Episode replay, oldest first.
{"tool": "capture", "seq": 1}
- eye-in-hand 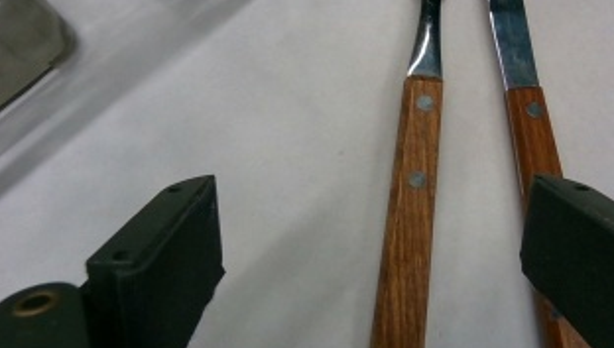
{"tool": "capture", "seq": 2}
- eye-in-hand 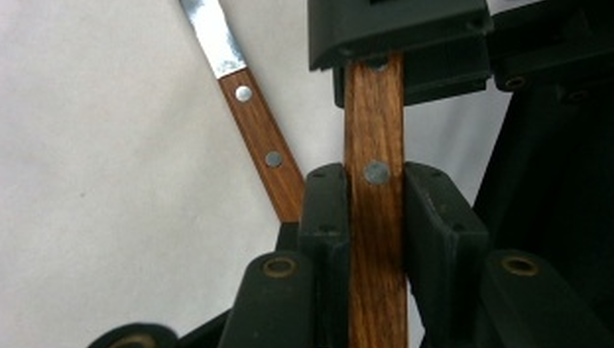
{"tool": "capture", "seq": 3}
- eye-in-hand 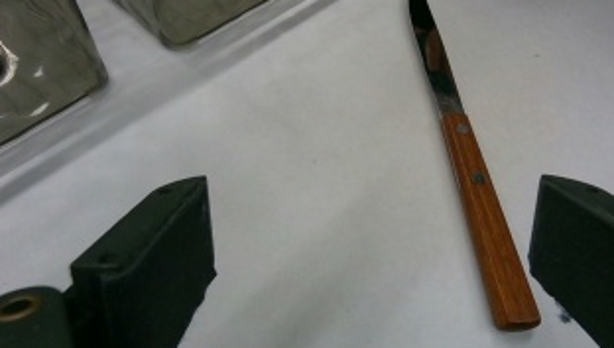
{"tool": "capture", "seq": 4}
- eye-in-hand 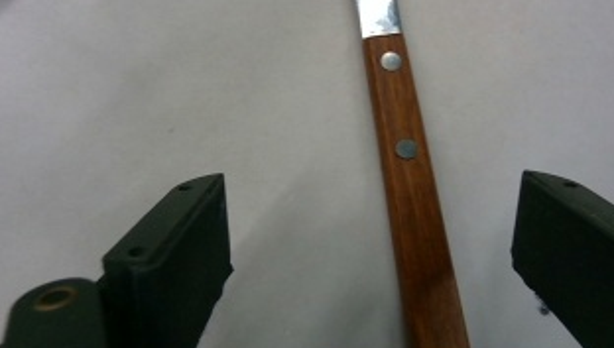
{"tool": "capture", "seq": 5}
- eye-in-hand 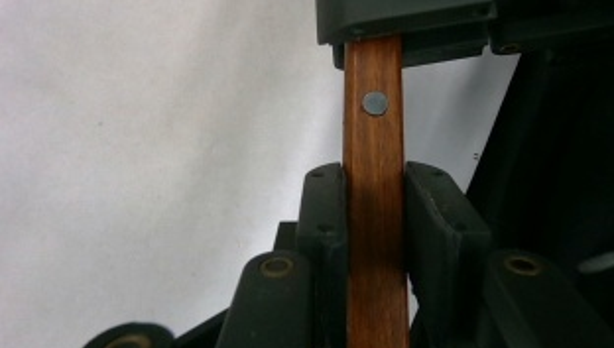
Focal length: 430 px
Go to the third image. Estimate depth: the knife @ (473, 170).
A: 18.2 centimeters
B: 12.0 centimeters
A

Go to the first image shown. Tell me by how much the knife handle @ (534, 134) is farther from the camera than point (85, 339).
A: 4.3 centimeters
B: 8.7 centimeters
B

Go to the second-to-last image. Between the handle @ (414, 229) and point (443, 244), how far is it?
0.9 centimeters

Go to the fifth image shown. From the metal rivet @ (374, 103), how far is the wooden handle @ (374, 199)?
2.0 centimeters

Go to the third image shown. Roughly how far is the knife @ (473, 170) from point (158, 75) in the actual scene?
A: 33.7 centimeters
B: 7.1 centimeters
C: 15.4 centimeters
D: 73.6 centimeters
C

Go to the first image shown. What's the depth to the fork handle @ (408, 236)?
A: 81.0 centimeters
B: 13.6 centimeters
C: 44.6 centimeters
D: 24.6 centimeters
B

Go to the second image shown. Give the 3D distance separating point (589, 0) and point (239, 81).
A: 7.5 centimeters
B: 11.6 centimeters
B

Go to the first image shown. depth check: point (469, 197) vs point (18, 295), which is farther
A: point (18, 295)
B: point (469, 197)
B

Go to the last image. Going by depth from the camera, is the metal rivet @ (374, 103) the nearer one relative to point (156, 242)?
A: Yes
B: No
A

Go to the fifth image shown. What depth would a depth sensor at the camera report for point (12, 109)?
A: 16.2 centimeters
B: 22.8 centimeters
A

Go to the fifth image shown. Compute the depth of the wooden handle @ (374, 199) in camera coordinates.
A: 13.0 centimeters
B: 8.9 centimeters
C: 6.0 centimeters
B

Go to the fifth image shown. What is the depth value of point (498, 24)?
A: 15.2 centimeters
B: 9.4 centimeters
B

